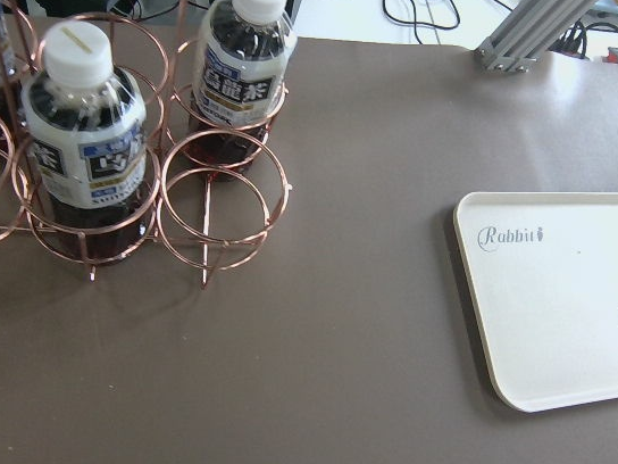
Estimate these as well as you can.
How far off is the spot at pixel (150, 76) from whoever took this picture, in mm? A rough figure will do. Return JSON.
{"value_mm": 496}
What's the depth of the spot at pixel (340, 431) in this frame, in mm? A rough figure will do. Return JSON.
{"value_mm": 433}
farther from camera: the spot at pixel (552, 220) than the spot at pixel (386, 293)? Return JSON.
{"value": true}
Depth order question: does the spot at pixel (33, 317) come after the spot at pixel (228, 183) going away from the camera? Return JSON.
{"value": false}
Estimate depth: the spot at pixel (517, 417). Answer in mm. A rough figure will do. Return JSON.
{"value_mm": 489}
